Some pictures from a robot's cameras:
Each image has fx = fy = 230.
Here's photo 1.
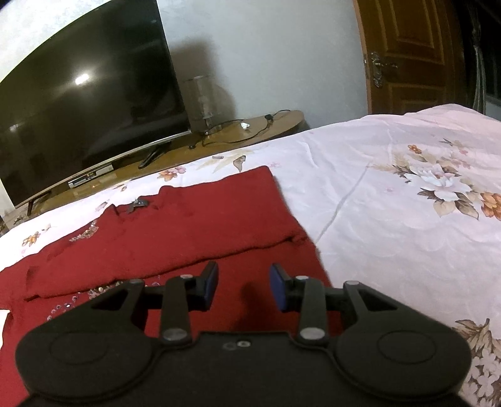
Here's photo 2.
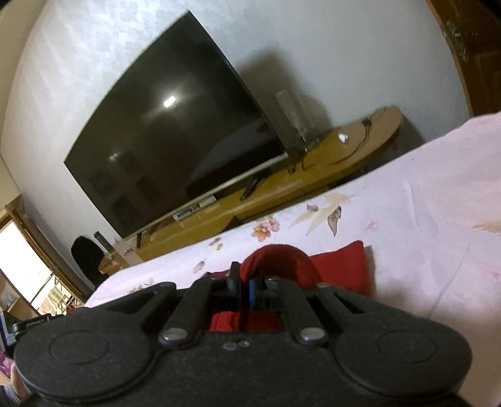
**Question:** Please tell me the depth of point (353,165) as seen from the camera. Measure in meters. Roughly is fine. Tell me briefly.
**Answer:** Maybe 0.65 metres.

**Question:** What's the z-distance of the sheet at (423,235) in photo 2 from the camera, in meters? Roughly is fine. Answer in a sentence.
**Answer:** It's roughly 0.22 metres from the lens.

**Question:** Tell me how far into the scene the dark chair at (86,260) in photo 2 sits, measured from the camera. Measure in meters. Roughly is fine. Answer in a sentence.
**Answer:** The dark chair at (86,260) in photo 2 sits about 2.01 metres away.

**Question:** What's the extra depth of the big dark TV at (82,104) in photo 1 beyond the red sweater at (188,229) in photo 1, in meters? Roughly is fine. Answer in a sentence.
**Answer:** It's 0.42 metres deeper.

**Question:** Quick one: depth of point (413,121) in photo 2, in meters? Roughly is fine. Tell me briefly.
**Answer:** About 0.82 metres from the camera.

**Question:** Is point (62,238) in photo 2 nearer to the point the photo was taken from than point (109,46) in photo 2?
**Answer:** no

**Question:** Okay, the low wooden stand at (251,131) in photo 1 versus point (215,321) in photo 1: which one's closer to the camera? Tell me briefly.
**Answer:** Closer: point (215,321) in photo 1

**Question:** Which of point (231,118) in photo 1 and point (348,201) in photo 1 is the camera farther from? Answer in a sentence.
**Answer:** Point (231,118) in photo 1 is deeper.

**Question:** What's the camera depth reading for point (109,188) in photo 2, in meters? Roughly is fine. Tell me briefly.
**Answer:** About 1.14 metres from the camera.

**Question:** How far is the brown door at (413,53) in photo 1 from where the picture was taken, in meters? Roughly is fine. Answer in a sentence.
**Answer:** The brown door at (413,53) in photo 1 sits about 0.82 metres away.

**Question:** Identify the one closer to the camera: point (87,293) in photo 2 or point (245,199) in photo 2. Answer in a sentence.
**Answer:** Point (245,199) in photo 2 is closest.

